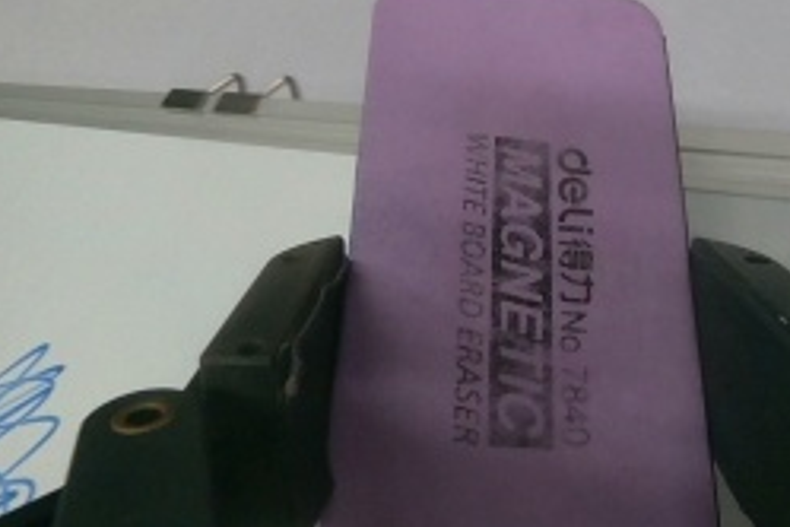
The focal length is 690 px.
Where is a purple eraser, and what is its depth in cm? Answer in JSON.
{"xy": [518, 522], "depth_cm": 8.2}
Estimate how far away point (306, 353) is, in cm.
7.7
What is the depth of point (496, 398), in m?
0.087
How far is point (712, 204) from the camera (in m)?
0.157
